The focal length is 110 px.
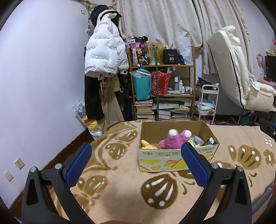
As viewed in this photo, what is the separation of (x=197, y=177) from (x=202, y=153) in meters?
0.242

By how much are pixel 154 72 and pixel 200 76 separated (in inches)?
25.71

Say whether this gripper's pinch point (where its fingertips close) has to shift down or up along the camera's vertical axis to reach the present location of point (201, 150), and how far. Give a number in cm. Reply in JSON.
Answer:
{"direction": "down", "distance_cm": 7.3}

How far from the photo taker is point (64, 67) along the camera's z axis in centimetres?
87.0

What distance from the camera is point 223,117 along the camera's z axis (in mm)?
1226

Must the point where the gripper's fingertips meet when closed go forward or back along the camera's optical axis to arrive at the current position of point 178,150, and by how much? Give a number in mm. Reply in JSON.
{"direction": "forward", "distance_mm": 119}

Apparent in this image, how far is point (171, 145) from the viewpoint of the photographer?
25.7 cm

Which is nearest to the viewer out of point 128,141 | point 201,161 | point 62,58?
point 201,161

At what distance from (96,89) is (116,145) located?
28.56 inches

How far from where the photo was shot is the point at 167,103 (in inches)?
46.84

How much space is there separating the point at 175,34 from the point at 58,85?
139.4 centimetres

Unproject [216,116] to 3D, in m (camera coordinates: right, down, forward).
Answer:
(1.203, 0.058, 1.269)

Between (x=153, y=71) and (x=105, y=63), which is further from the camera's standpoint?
(x=153, y=71)

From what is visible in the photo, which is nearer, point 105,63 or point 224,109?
point 105,63

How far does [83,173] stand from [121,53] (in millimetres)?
969

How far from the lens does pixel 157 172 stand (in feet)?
0.987

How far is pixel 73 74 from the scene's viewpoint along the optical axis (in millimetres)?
999

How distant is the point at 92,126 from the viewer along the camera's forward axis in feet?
3.686

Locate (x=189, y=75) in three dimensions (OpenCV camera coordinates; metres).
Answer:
(0.663, -0.465, 1.157)

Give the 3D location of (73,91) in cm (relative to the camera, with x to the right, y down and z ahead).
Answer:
(-70.7, -24.0, 103.1)

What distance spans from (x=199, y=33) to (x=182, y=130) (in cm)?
122.9

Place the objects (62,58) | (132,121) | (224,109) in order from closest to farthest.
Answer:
(132,121) → (62,58) → (224,109)

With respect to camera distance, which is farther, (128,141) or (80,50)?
(80,50)

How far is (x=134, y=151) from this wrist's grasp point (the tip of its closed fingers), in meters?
0.306

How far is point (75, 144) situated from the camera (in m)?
1.067

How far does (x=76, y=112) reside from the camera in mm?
1003

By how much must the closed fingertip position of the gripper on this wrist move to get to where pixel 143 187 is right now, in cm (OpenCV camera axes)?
(1.9, 18.9, 12.7)
